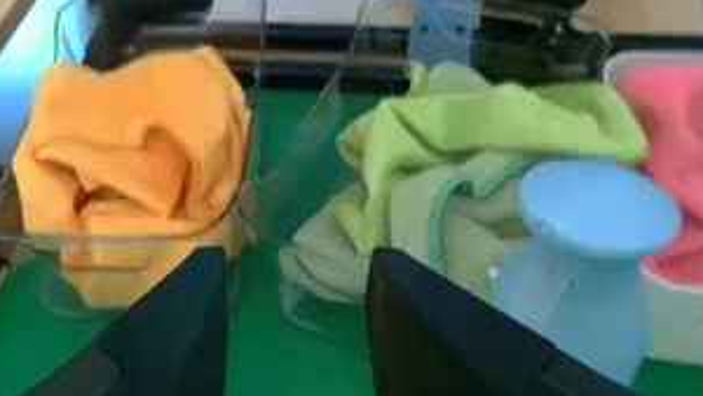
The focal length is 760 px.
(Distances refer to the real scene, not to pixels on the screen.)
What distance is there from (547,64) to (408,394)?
52.6 centimetres

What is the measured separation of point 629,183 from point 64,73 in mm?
359

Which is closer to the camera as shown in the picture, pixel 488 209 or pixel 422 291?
pixel 422 291

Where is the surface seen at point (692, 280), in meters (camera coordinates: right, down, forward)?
(0.194, 0.047, 0.486)

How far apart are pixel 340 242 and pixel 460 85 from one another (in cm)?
13.0

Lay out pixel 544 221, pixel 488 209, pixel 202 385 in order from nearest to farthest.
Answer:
1. pixel 202 385
2. pixel 544 221
3. pixel 488 209

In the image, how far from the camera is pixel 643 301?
0.285m

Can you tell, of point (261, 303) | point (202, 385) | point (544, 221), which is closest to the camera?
point (202, 385)

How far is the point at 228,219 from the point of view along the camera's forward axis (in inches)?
19.03

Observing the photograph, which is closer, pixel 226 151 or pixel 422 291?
pixel 422 291

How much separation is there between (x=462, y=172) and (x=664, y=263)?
144 mm

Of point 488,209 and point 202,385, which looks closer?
point 202,385

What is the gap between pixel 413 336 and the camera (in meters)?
0.088

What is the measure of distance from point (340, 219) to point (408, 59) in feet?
0.715

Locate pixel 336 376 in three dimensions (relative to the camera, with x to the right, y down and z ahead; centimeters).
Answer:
(-1.1, 10.9, 47.5)

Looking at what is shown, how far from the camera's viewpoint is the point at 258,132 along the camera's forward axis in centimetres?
61.7

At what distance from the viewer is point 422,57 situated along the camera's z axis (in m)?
0.651

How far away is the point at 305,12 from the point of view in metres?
0.718

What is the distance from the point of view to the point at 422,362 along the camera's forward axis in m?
0.086

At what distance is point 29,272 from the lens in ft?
1.732

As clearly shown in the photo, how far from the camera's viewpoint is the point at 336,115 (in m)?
0.630

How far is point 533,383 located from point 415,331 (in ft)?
0.059

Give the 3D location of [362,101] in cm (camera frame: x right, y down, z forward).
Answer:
(0.6, -8.0, 64.3)
